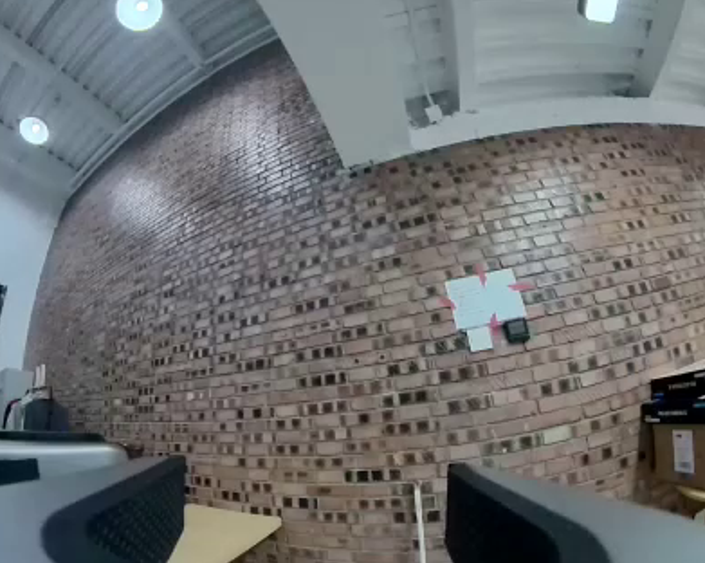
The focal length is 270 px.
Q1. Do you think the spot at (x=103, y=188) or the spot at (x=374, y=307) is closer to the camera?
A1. the spot at (x=374, y=307)

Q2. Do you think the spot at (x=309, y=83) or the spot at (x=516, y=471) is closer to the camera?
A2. the spot at (x=516, y=471)

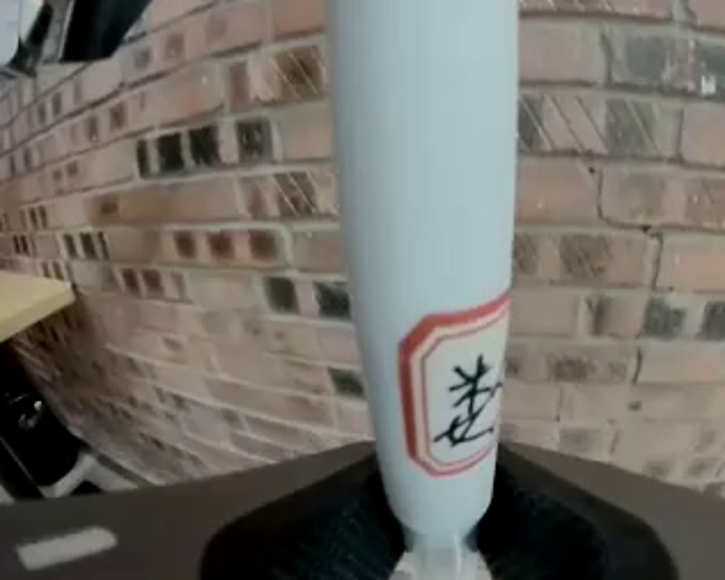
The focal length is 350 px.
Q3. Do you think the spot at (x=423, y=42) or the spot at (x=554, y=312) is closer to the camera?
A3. the spot at (x=423, y=42)

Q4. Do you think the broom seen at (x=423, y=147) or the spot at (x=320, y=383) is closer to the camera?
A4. the broom seen at (x=423, y=147)

